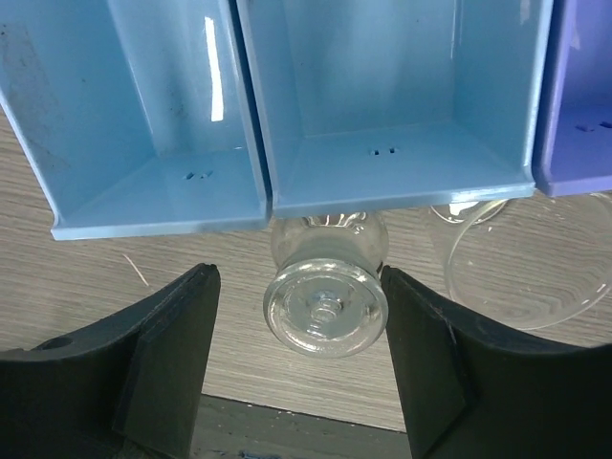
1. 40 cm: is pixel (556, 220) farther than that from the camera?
No.
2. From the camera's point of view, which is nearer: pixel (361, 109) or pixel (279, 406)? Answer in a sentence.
Weighing pixel (361, 109) against pixel (279, 406) for camera distance, the nearer is pixel (361, 109).
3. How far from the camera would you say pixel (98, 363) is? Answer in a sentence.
Pixel (98, 363) has a depth from the camera of 6.4 cm.
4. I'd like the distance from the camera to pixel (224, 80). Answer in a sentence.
From the lens, pixel (224, 80) is about 16.6 cm away.
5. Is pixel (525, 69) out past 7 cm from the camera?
Yes.
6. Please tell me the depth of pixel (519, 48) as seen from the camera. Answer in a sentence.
In camera coordinates, pixel (519, 48) has a depth of 9.9 cm.
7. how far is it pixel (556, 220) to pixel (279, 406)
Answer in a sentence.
The straight-line distance between pixel (556, 220) and pixel (279, 406) is 21.5 cm.
